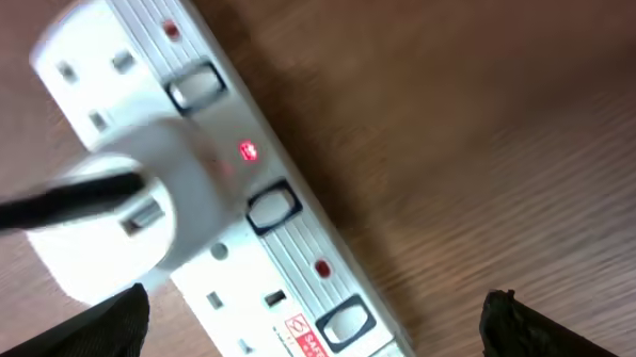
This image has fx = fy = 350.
- camera range to the red lamp at pixel column 248, row 150: 13.2 cm.
- farther from lens, the rocker at pixel column 271, row 206 or the white plug at pixel column 138, row 229: The rocker.
- farthest of the spot at column 269, row 312 and the spot at column 75, row 323: The spot at column 269, row 312.
- measured depth of the spot at column 321, row 44: 14.2 cm.
